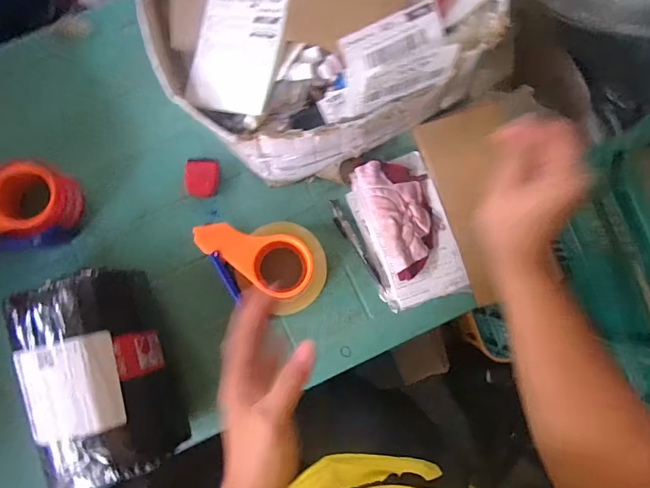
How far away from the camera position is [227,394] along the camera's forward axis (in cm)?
30.8

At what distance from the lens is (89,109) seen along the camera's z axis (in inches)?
23.29

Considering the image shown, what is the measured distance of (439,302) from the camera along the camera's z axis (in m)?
0.565

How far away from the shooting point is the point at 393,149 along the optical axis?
1.907ft

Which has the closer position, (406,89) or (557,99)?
(406,89)

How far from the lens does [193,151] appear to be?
587 mm

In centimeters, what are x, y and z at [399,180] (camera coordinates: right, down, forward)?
(10.1, -8.6, 56.1)

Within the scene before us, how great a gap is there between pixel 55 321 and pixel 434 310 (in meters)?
0.455

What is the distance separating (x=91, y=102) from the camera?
23.29 inches

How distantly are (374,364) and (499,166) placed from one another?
80.3cm

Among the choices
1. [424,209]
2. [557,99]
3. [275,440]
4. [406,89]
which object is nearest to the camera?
[275,440]

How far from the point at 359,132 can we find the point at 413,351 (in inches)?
29.84

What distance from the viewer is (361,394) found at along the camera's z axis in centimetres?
105.3

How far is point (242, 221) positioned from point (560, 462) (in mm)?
452

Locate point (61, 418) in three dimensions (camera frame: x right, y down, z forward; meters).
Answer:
(-0.282, 0.186, 0.443)

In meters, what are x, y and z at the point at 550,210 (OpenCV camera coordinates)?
(0.171, -0.025, 0.314)

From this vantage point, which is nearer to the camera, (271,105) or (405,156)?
(271,105)

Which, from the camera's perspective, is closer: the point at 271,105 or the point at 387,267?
the point at 271,105

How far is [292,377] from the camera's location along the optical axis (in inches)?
11.19

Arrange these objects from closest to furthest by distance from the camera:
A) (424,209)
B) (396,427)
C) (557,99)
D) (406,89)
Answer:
(406,89) → (424,209) → (557,99) → (396,427)

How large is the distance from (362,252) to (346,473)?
0.269 meters

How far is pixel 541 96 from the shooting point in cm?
73.4

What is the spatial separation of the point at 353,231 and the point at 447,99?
0.721ft
